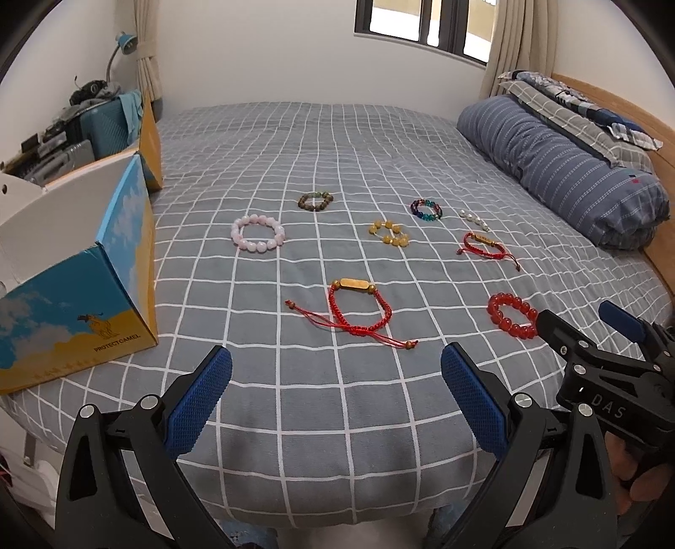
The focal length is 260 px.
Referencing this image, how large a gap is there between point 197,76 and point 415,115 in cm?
108.4

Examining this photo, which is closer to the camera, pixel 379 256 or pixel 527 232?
pixel 379 256

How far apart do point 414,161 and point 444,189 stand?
0.21 m

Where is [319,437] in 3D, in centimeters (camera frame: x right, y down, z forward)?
(-1.1, 11.2, 15.6)

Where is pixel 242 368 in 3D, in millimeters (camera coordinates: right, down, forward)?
(-75, 74, 191)

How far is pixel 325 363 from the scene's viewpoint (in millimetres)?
201

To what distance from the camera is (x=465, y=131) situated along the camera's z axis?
36.20 inches

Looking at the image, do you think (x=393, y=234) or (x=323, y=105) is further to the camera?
(x=323, y=105)

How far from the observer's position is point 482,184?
589 mm

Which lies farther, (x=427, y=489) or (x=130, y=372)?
(x=130, y=372)

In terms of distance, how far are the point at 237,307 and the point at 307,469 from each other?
158 millimetres

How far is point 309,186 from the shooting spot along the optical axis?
0.44m

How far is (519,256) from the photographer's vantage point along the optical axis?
0.34m

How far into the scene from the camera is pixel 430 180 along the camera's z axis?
557mm

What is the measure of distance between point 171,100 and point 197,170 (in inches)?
36.53

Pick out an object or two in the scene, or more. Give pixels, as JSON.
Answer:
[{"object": "blue-and-yellow box", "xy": [80, 304]}]

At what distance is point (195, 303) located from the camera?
232mm

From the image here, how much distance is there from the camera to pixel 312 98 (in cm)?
101.4
